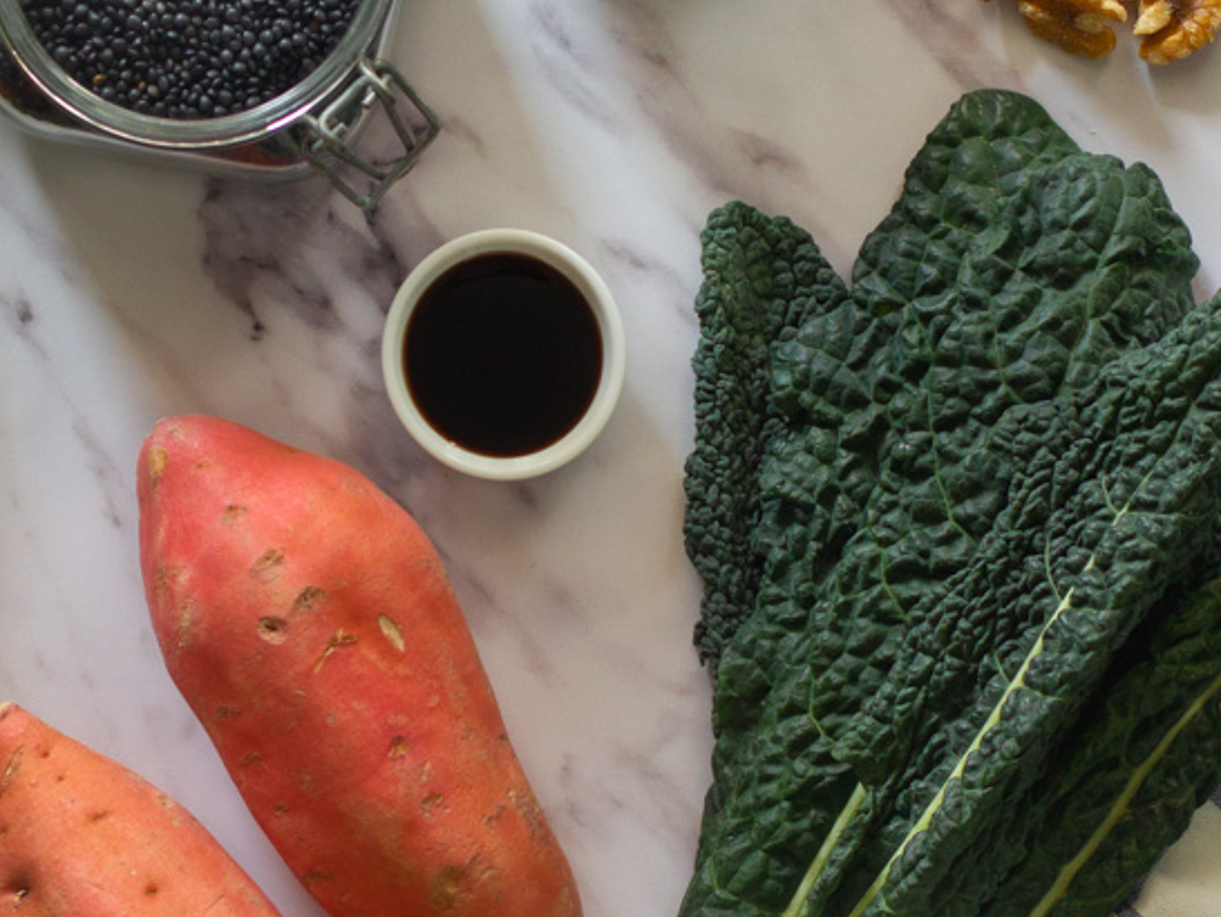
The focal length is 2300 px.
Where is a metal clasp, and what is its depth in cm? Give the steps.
Position in the image: (349, 121)
Endpoints: (336, 188), (401, 72)
Size in pixels = sqrt((401 - 336)**2 + (188 - 72)**2) = 133 px
Real size ~ 2.9 cm
Depth = focal length * real size / size in pixels = 2300 * 2.9 / 133 = 50.2 cm
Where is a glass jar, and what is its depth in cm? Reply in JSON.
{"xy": [280, 124], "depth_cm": 48.8}
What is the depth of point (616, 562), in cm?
54.2
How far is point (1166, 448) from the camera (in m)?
0.47
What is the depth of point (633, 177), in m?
0.54
